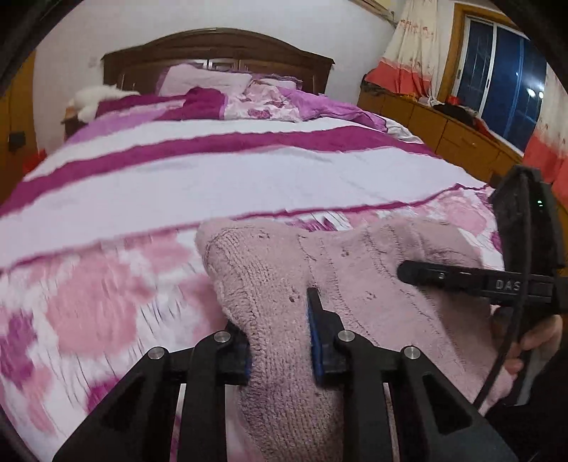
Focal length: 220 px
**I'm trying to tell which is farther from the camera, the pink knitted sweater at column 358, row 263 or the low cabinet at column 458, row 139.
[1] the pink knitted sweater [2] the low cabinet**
[2] the low cabinet

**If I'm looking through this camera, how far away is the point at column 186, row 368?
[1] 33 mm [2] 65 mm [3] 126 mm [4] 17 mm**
[2] 65 mm

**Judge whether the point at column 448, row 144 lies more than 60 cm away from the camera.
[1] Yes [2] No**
[1] Yes

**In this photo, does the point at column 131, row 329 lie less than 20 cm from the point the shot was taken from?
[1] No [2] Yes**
[2] Yes

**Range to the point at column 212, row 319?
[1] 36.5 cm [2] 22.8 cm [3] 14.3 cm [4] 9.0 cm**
[3] 14.3 cm

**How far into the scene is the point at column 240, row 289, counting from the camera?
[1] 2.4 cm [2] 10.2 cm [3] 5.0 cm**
[2] 10.2 cm

